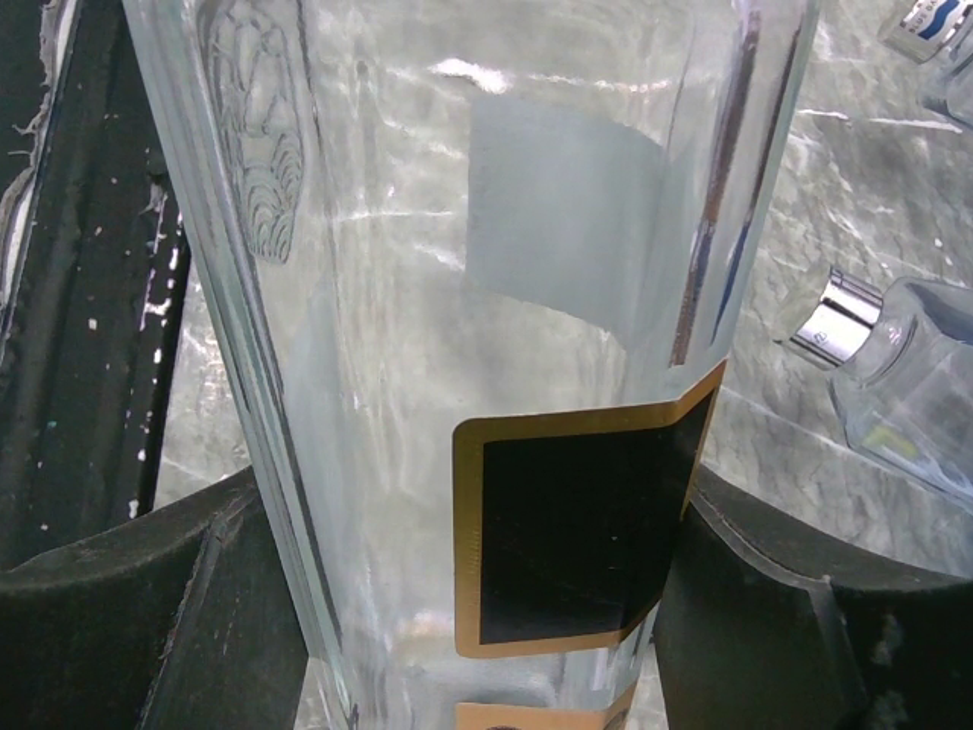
> To pick up the silver cap located at <839, 318>, how wide is it across? If it isn't there, say "N/A".
3cm
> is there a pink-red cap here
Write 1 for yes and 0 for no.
0
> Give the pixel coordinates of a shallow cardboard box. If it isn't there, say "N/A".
N/A
